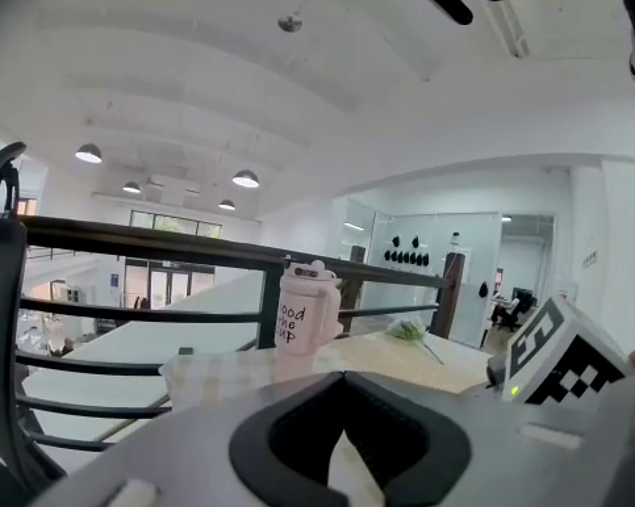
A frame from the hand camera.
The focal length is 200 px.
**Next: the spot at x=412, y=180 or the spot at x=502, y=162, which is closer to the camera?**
the spot at x=502, y=162

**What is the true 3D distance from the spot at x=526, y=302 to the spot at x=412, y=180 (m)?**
about 4.84 m

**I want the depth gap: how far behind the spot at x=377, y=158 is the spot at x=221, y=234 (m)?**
about 4.23 m

